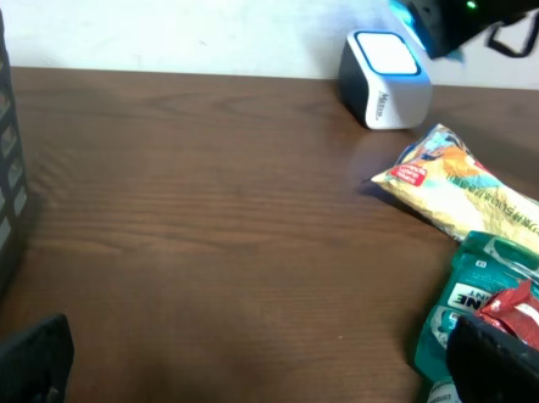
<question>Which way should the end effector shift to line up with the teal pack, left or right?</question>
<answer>Right.</answer>
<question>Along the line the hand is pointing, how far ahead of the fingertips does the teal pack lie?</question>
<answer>159 millimetres.</answer>
